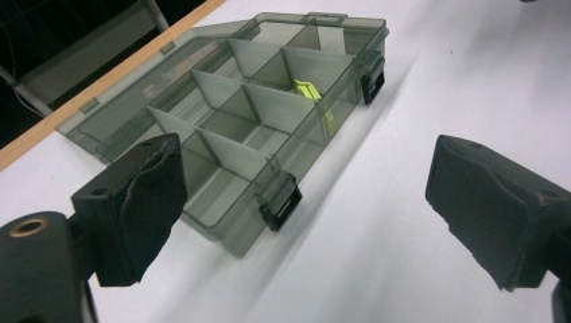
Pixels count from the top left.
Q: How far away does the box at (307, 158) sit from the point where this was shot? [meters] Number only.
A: 0.188
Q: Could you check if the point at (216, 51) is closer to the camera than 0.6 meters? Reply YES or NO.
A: YES
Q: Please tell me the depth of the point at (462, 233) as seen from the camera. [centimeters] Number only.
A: 8.2
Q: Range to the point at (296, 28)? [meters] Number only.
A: 0.267
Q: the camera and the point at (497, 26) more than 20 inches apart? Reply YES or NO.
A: NO
